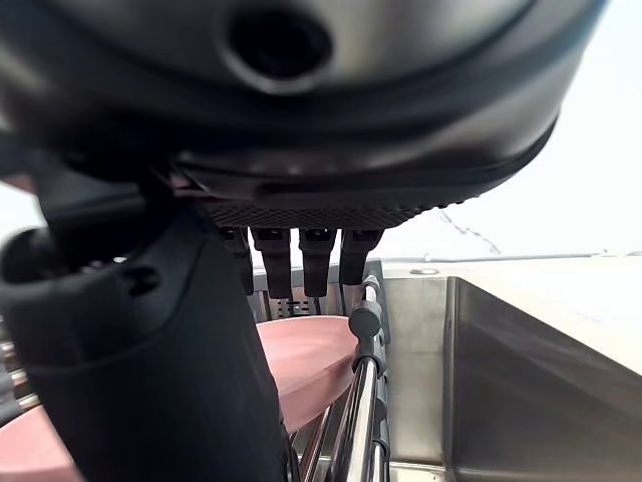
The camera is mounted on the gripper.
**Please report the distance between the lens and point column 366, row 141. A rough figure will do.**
5 cm.

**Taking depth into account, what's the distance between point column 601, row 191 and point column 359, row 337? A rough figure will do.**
44 cm.

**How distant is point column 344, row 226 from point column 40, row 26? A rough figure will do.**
7 cm.

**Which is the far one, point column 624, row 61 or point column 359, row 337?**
Point column 624, row 61.

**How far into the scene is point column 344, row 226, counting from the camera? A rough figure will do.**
8 cm.

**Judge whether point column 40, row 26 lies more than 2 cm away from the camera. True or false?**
True.

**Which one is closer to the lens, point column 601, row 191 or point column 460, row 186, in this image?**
Point column 460, row 186.

